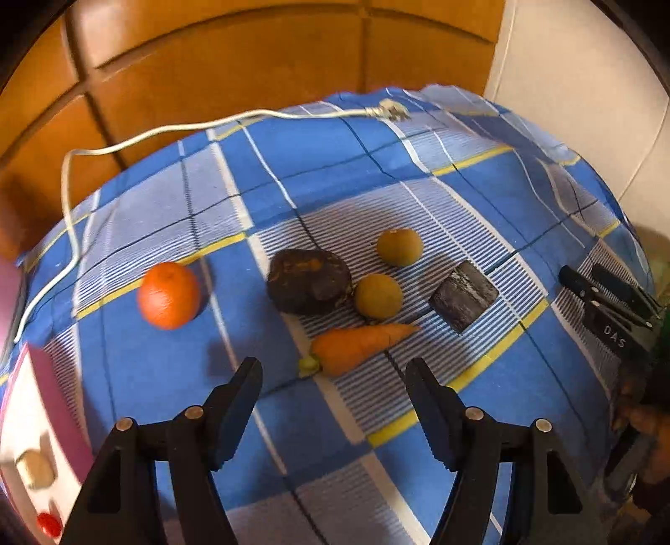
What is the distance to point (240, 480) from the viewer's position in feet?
0.319

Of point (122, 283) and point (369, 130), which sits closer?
point (122, 283)

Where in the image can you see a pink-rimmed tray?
[59,403]

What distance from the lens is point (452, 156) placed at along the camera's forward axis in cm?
22.1

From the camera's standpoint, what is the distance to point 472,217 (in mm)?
187

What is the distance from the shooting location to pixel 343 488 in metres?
0.098

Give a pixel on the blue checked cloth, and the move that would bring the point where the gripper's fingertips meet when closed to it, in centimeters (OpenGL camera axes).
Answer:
[335,176], offset (0.2, 13.4, -7.6)

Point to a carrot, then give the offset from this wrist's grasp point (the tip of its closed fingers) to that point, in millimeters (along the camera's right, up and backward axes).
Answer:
(360,346), offset (13, 9, 10)

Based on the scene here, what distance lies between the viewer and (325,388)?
0.409ft

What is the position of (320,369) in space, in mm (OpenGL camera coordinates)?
(-6, -37, -121)

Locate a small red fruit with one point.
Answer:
[48,524]

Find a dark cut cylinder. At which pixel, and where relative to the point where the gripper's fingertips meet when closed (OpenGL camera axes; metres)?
(464, 296), offset (0.067, 0.033, 0.012)

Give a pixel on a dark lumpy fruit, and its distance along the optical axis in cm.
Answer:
(309,281), 12.6 cm

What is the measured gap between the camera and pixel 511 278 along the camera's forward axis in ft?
0.520

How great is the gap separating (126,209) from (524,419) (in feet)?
1.225

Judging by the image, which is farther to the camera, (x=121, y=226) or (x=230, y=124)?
(x=230, y=124)

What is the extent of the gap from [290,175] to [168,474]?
0.238 metres

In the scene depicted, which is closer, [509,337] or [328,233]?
[509,337]

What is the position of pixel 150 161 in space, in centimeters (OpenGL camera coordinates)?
(-22.3, 15.9, -22.5)

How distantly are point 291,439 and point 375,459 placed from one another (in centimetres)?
4.2

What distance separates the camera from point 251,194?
194 mm

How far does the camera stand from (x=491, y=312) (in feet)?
0.480

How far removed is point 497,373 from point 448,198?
5.87 inches
